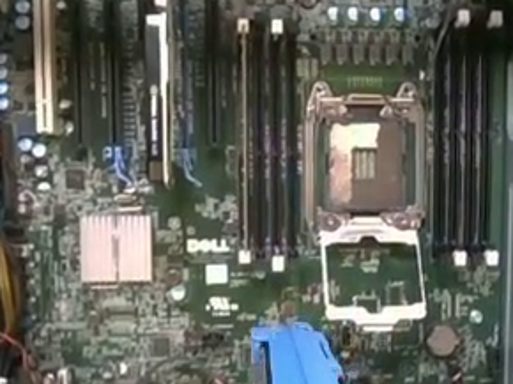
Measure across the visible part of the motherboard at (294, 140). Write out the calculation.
Actual size ≈ 30.7 cm
Edge pixels: (7, 147), (500, 136)
Size in pixels = √((500 - 7)² + (147 - 136)²) = 493 px
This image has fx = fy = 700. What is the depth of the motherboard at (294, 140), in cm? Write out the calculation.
Depth = focal length · actual size / size in pixels = 700 · 30.7 / 493 = 43.6 cm
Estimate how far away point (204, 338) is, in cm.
43.7
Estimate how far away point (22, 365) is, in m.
0.414
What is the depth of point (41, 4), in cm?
41.2
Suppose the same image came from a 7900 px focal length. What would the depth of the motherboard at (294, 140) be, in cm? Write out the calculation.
Depth = focal length · actual size / size in pixels = 7900 · 30.7 / 493 = 491.9 cm
